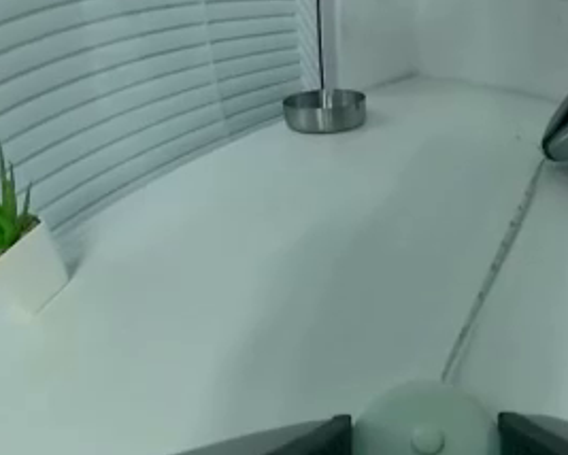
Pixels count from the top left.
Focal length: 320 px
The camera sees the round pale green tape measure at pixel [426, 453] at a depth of 7.7 centimetres.
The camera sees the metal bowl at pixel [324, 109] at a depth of 37.0 centimetres.
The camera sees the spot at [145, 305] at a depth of 21.2 centimetres.
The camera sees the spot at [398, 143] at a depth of 33.3 centimetres.
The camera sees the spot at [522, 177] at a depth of 23.6 centimetres.
